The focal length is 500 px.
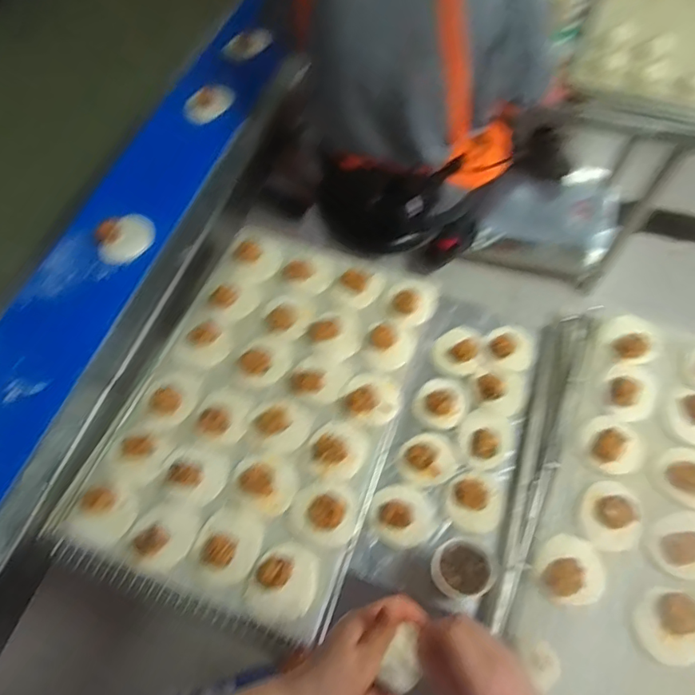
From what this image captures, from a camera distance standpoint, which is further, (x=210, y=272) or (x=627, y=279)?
(x=627, y=279)

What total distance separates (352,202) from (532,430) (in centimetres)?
60.1

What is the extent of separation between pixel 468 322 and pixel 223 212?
52.4 cm

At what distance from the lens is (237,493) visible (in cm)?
71.8

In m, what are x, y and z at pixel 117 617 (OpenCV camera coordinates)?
(-0.581, 0.682, 1.264)

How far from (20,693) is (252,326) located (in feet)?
3.466

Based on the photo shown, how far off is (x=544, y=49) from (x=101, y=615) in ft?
5.159

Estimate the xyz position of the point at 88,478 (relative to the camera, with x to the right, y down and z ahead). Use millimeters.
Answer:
(-392, 199, 755)

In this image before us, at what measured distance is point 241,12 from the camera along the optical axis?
1244 millimetres

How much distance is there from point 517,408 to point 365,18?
26.73 inches

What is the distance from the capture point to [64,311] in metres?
0.875

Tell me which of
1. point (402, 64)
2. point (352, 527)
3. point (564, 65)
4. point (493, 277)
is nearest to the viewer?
point (352, 527)

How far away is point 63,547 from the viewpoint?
0.699 metres

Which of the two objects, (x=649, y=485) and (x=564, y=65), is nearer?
(x=649, y=485)

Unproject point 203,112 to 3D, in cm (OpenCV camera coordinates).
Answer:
(-32.1, -52.3, 111.0)

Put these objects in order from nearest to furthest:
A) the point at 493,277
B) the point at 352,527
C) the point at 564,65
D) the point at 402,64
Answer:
the point at 352,527 < the point at 402,64 < the point at 564,65 < the point at 493,277

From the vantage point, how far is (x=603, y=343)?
805 mm

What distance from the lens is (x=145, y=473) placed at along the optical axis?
74.0 cm

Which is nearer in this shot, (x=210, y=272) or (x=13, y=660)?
(x=210, y=272)

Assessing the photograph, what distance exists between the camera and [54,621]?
48.15 inches

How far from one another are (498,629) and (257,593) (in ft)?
1.031

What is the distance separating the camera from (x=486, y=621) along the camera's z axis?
65.8 cm

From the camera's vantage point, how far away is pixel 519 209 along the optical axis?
1.842 m
